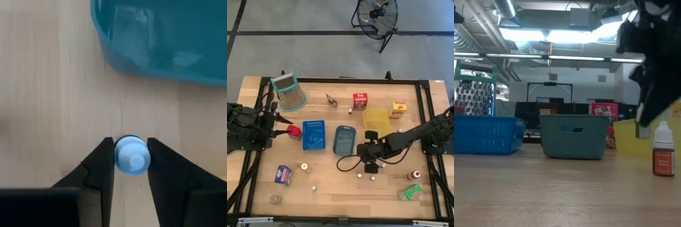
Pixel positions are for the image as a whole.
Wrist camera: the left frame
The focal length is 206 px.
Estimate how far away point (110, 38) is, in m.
0.160
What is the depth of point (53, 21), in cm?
16.1
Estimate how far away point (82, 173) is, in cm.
6.7
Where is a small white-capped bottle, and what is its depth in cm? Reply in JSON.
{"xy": [131, 154], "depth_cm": 8.8}
